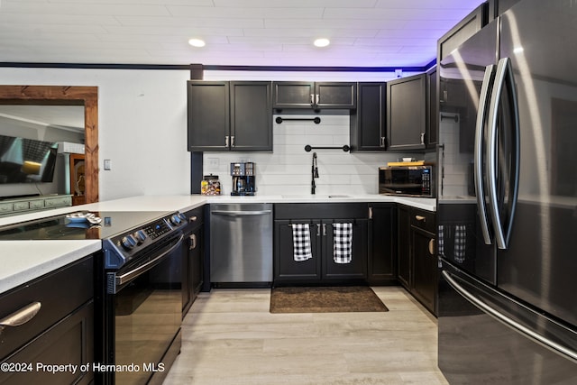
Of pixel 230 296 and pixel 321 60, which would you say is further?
pixel 321 60

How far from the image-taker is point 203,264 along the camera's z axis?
9.75ft

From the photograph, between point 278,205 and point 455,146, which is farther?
point 278,205

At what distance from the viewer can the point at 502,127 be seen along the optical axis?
3.74ft

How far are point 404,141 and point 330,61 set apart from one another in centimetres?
122

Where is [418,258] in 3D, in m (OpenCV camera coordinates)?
(1.12, 0.57, 2.67)

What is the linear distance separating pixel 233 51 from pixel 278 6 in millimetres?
977

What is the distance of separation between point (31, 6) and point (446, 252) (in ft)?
10.9

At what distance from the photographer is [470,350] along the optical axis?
1372 millimetres

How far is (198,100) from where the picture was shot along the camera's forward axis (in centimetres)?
333

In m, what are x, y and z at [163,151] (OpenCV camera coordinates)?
(-1.46, -0.48, 3.63)

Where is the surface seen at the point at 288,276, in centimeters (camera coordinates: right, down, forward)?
(0, 83, 308)

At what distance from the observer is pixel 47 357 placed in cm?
85

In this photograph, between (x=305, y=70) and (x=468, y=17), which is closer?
(x=468, y=17)

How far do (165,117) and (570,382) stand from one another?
12.5 ft

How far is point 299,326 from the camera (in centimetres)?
232

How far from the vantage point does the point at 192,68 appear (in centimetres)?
357

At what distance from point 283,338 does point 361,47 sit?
2.75m

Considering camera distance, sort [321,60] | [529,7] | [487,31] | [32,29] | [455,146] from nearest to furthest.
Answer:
[529,7]
[487,31]
[455,146]
[32,29]
[321,60]

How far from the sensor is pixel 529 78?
1044 mm

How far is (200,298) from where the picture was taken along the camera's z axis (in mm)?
2850

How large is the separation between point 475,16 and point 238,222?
236 cm

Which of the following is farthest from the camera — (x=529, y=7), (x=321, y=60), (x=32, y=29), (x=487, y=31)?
(x=321, y=60)
